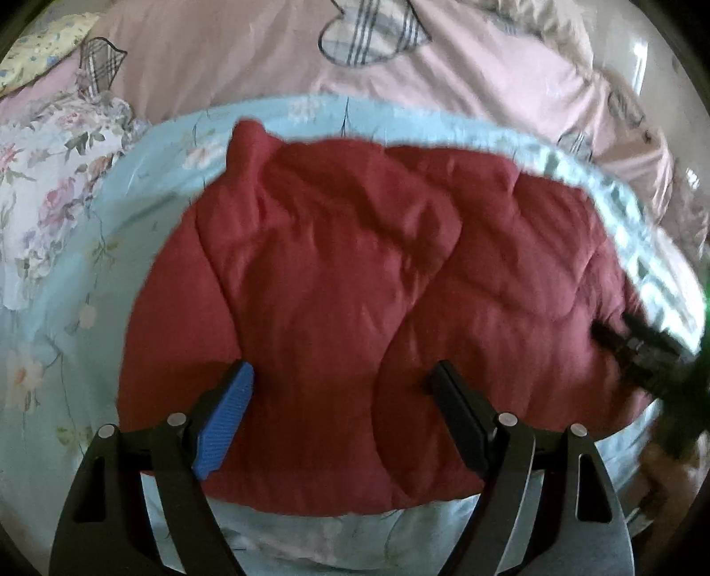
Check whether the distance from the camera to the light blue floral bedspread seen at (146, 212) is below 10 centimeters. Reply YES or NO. NO
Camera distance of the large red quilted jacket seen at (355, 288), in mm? 135
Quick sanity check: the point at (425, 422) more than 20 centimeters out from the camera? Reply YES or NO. NO
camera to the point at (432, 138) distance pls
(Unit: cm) 39.4
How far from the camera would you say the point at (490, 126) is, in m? 0.429
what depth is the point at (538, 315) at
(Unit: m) 0.128
